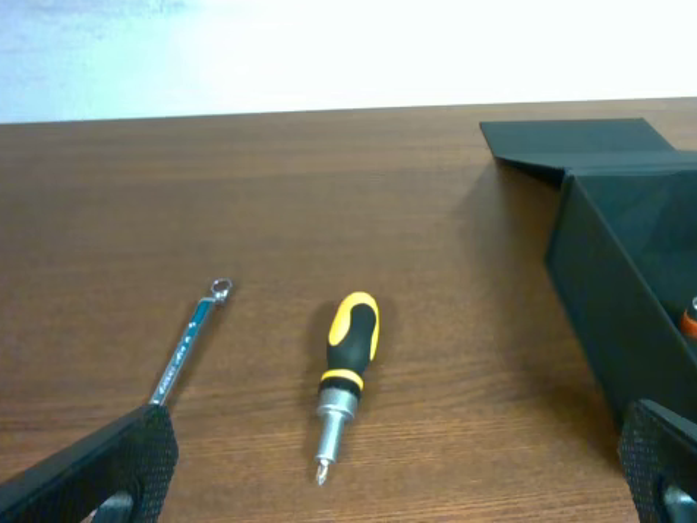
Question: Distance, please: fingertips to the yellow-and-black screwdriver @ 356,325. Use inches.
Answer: 7.7

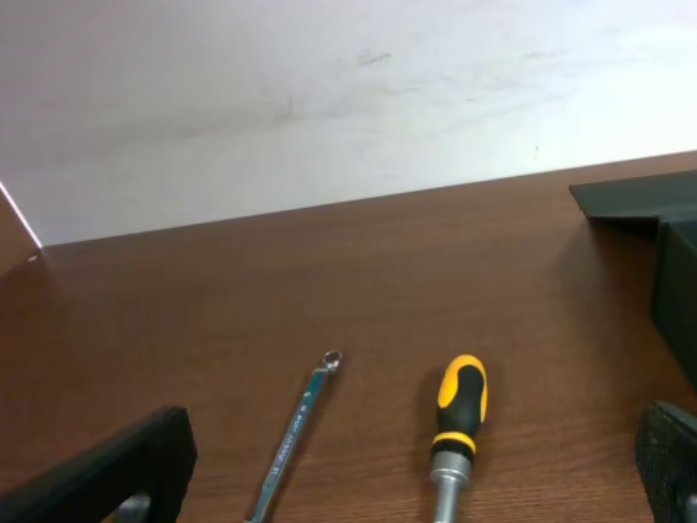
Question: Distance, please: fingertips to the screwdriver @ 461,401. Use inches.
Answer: 7.5

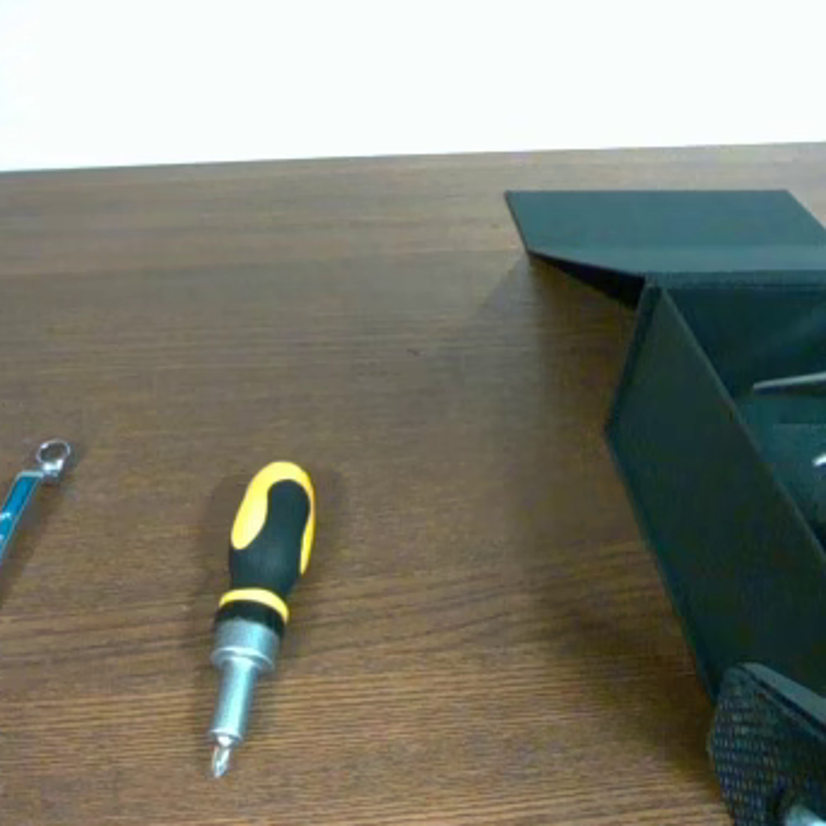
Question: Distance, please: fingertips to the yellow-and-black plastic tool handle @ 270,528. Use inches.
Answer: 7.4

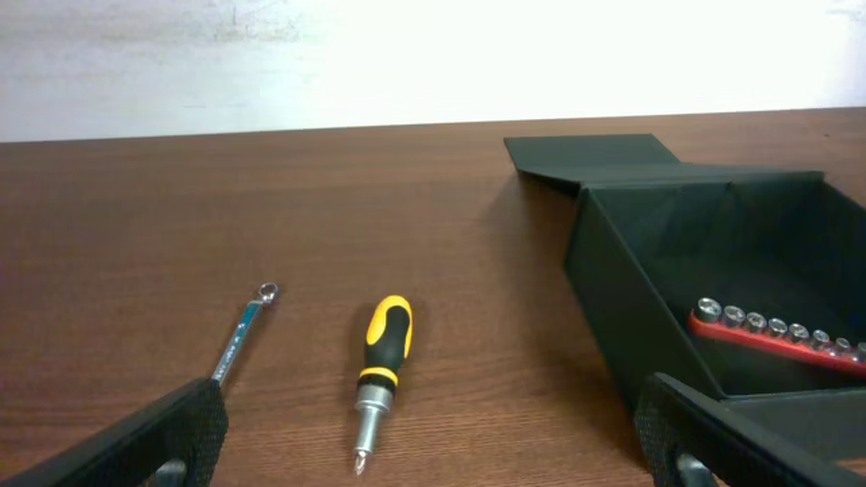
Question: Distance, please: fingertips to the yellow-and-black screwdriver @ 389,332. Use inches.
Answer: 7.7

